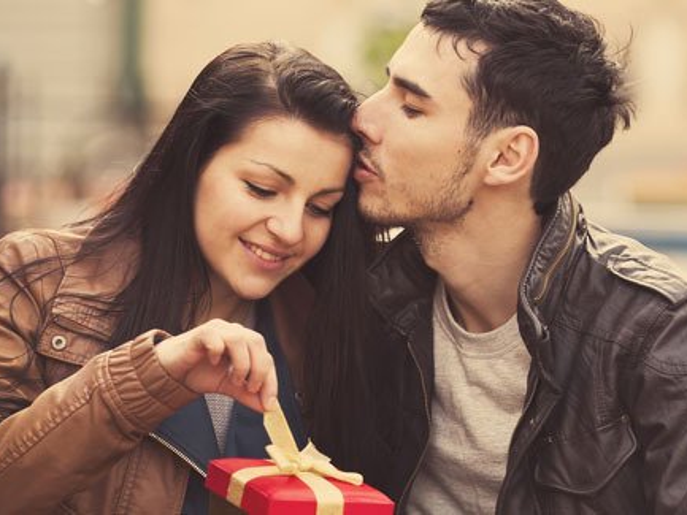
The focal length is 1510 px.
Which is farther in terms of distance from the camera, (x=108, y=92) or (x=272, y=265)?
(x=108, y=92)

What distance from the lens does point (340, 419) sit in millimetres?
2750

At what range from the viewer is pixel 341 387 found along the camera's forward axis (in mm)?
2744

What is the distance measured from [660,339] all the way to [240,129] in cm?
80

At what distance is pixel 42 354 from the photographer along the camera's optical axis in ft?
8.12

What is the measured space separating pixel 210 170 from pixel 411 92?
0.45 meters

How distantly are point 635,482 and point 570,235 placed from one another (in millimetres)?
464

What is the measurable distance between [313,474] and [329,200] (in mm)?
606

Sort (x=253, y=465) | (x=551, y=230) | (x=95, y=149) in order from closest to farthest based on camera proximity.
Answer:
(x=253, y=465), (x=551, y=230), (x=95, y=149)

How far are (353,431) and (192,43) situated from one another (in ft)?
54.2

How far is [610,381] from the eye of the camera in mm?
2550

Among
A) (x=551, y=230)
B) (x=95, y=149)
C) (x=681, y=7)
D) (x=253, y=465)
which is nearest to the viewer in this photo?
(x=253, y=465)

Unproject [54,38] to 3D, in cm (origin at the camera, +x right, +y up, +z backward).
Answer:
(-366, 277, -1912)

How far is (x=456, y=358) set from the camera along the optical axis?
9.35 feet

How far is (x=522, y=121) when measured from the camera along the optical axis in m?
2.86

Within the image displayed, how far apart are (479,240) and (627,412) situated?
1.57 feet

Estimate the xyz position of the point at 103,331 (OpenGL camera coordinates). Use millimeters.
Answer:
(-401, -125, -2528)

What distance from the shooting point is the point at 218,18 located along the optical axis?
19.0 meters

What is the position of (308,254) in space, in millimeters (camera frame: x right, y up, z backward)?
(-62, 6, -2670)

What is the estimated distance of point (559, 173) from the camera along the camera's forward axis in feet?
9.40

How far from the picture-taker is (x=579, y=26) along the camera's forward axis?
9.26 feet

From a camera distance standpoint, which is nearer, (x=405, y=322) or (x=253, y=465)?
(x=253, y=465)

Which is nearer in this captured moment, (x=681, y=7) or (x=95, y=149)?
(x=95, y=149)
